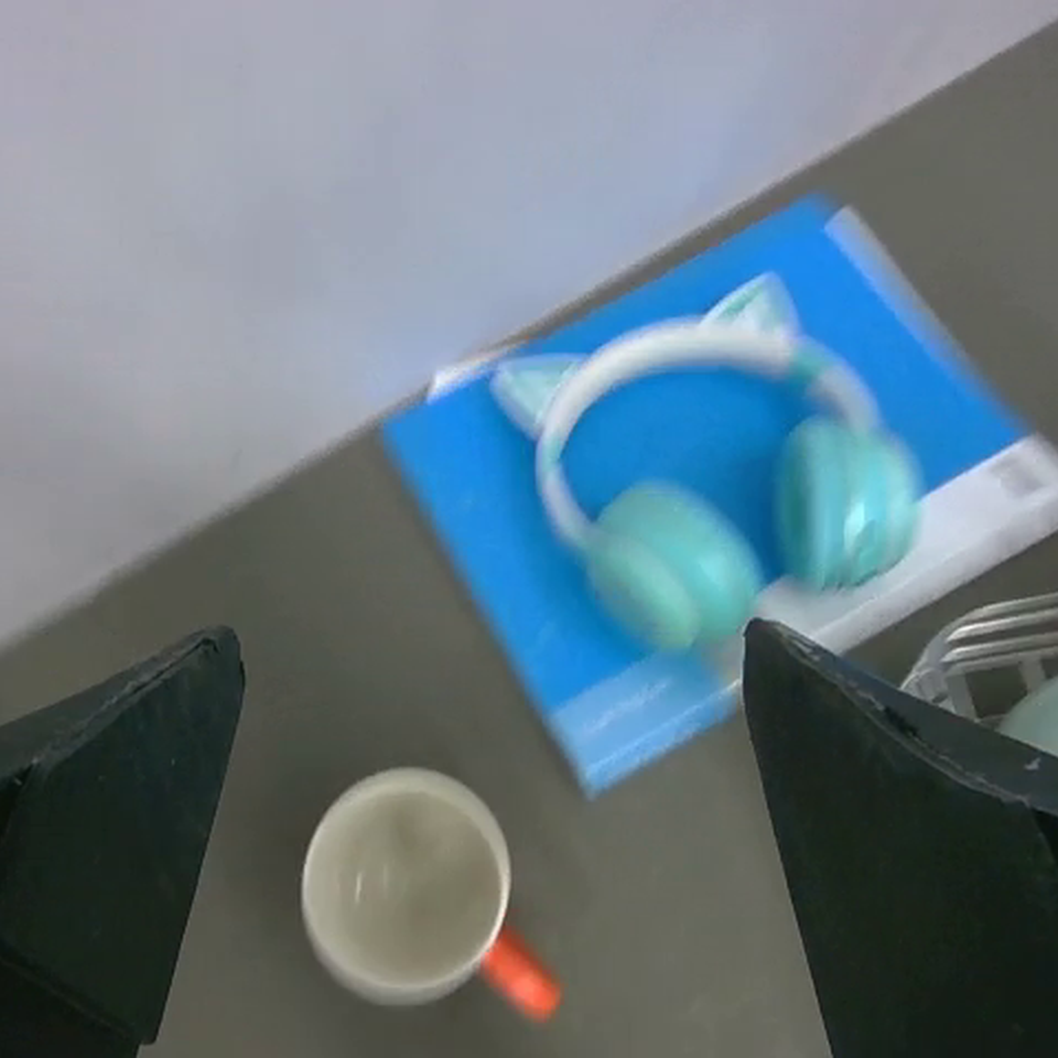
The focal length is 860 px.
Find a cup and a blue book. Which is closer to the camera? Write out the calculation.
Cup: pixel (406, 882), depth ≈ 34.5 cm
Blue book: pixel (807, 270), depth ≈ 51.5 cm
Comparison: 34.5 < 51.5
Closer: cup
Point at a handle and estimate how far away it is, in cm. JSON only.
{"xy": [512, 970], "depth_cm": 36.4}
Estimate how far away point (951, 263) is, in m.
0.515
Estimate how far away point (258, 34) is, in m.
0.289
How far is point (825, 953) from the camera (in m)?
0.111
